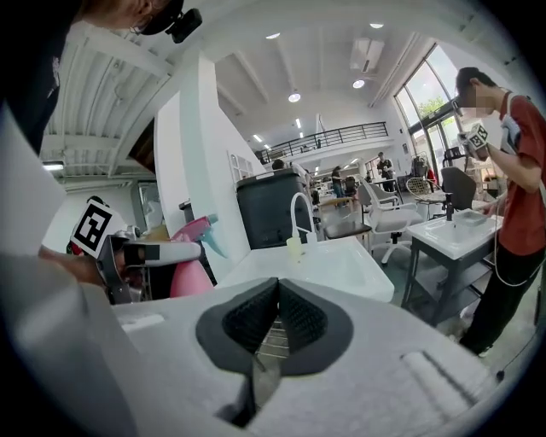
From where the picture was taken, point x=360, y=227 is about 1.05m away.
The camera sees point x=334, y=101 at a depth of 4.33m.
Point x=384, y=270 and point x=170, y=177 differ in depth, and the closer of them is point x=384, y=270.
Between point x=295, y=124 and point x=369, y=228, the more distant from the lens is point x=295, y=124.
The estimated depth of point x=357, y=117 from the camera is 4.44m.
In the real scene, point x=295, y=124 and point x=360, y=227 are separated by 6.32m, point to point.
Point x=170, y=177 and point x=357, y=117 sit about 7.20m from each other.
